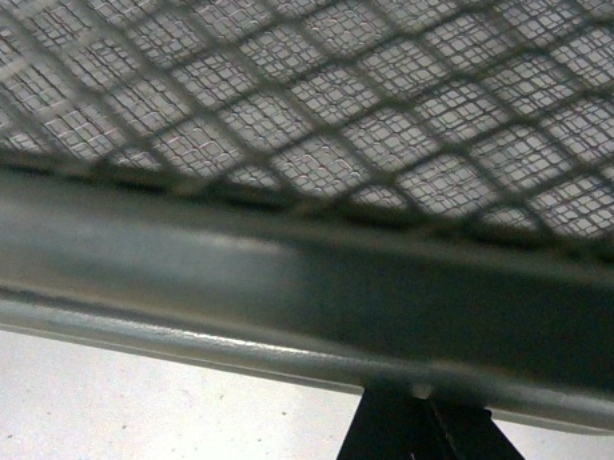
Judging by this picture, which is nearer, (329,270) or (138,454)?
(329,270)

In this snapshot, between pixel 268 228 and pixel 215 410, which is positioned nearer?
pixel 268 228

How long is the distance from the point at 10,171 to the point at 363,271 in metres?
0.05

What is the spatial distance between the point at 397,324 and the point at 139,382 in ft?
0.45

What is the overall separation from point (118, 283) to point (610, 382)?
0.06 metres

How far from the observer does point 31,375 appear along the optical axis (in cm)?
18.6

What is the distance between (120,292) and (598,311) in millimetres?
60

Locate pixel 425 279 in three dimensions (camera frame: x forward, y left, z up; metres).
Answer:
(0.065, -0.015, -0.006)

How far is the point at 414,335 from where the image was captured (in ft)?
0.22

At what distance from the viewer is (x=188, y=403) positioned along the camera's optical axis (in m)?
0.18

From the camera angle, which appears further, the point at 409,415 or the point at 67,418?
the point at 67,418

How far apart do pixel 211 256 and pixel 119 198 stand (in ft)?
0.05

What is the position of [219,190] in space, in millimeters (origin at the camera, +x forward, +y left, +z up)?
(73, 12, 5)

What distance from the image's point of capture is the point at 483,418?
0.243ft

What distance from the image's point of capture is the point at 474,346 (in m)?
0.07

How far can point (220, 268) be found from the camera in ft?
0.22

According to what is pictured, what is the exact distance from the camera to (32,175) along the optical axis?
0.237 feet

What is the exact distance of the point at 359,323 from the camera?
0.07 meters

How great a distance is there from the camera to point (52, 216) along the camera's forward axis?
6.9cm

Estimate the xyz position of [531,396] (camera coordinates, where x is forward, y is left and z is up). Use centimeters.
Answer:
(6.8, -3.0, -2.2)
